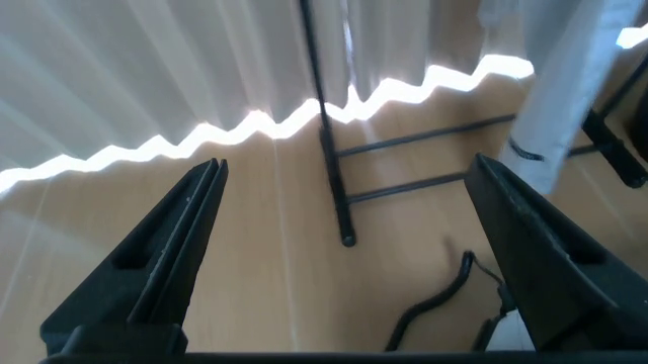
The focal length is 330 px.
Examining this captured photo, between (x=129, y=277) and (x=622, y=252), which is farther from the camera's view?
(x=622, y=252)

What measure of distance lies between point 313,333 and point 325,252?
0.192 metres

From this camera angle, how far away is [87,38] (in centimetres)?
79.6

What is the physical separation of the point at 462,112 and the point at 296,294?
709mm

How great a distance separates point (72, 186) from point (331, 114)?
883mm

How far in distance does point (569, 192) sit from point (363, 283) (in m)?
0.574

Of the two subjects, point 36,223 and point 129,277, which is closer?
point 129,277

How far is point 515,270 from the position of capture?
5.55 inches

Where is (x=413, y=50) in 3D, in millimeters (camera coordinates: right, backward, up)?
(265, -929, 373)

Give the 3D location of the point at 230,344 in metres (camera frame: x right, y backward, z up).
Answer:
(-0.206, -0.760, -0.376)

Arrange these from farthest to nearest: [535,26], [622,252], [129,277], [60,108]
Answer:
[60,108]
[622,252]
[535,26]
[129,277]

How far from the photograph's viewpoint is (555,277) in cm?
11.8

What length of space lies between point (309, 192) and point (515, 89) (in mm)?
708

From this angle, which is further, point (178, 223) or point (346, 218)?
point (346, 218)

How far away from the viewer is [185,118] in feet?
3.446

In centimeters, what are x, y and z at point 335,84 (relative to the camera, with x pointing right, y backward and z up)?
(4.9, -101.6, 30.1)

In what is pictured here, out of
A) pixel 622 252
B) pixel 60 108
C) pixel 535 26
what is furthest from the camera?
pixel 60 108

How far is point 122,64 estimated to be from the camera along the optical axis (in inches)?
33.97

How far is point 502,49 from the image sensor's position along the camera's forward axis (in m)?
0.992

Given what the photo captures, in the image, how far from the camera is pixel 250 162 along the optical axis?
1016mm

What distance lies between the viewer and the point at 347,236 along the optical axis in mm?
828

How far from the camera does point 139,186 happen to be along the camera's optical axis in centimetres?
104.0

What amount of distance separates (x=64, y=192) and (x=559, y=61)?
1.331 m
